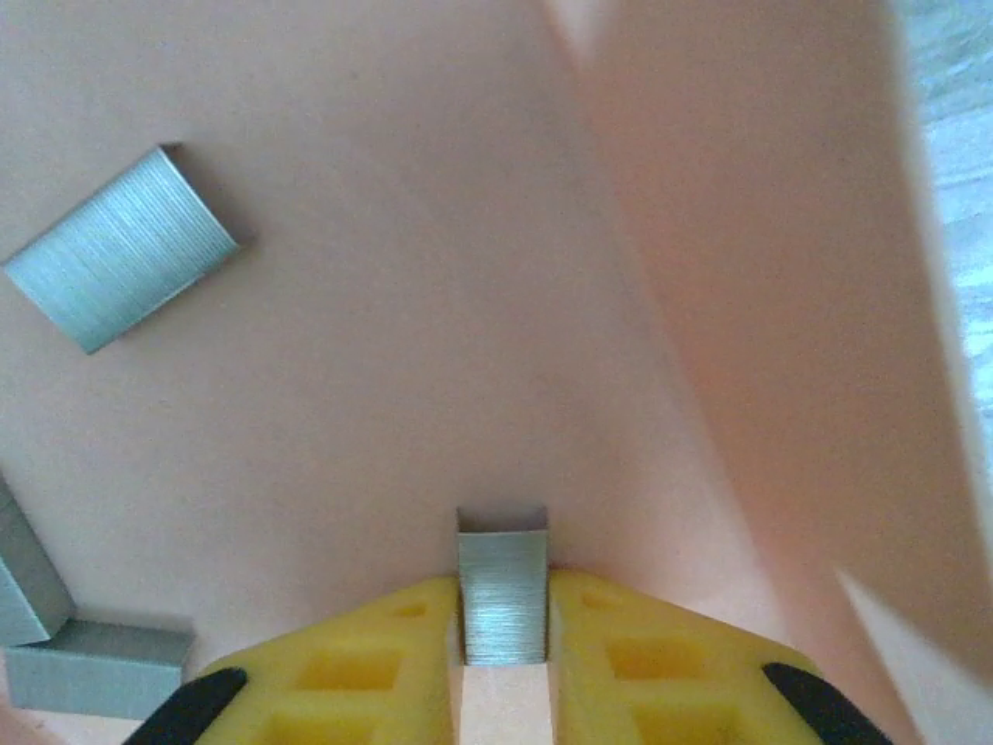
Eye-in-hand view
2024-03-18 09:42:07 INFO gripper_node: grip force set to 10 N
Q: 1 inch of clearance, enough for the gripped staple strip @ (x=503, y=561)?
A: yes
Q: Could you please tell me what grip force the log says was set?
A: 10 N
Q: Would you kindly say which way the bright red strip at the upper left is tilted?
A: The strip at the upper left is silvery grey rather than red, and its right end is tilted upwards.
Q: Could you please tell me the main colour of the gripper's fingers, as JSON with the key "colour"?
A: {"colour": "yellow"}
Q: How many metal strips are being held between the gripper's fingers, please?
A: Just one
